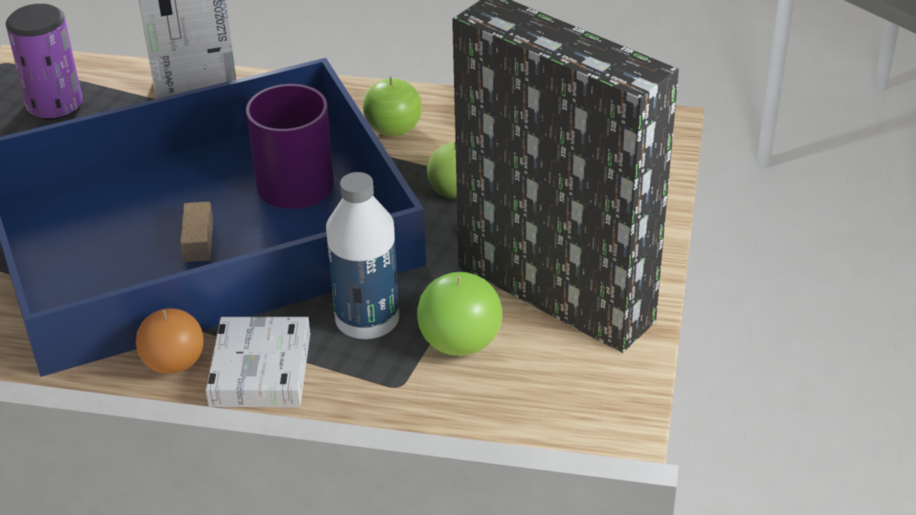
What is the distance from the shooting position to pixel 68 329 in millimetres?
1454

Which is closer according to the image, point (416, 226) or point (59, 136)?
point (416, 226)

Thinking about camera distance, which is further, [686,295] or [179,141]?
[686,295]

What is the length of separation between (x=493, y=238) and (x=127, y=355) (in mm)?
376

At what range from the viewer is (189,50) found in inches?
69.63

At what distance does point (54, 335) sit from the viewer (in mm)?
1452

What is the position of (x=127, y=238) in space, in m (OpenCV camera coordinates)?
(-0.350, -0.020, 1.626)

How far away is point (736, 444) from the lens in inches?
96.45

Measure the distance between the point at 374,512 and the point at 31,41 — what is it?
2.712 feet

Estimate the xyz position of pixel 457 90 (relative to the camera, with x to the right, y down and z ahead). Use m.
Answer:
(0.000, -0.156, 1.438)

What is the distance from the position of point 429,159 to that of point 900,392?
120.3 centimetres

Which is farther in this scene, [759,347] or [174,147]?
[759,347]

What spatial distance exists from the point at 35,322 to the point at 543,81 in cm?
52.3

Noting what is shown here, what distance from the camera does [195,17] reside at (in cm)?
174.4

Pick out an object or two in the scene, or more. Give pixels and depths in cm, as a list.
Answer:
- can (44, 61): 174.1 cm
- bottle (362, 261): 144.2 cm

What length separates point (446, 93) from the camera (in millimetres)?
1823

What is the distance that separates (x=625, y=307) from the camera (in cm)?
144.5

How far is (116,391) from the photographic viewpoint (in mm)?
1460
